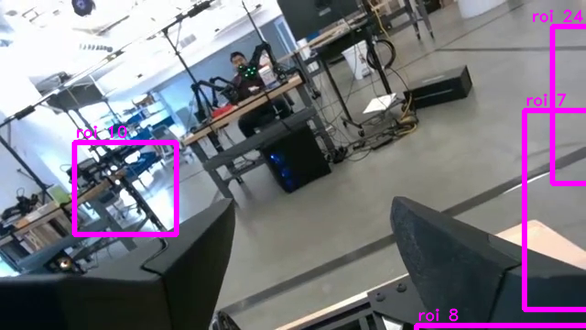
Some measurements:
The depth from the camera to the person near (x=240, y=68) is 2.66 metres.
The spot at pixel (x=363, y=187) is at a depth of 2.17 metres.
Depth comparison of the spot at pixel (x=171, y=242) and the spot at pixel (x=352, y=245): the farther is the spot at pixel (x=352, y=245).
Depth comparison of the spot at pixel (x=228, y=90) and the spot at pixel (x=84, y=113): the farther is the spot at pixel (x=84, y=113).
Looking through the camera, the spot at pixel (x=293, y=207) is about 2.41 metres away.
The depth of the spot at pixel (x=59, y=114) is 3.77 metres.
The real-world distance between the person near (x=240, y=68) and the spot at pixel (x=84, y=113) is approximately 2.51 metres.
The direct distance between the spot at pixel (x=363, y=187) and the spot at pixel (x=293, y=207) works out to 0.59 metres.
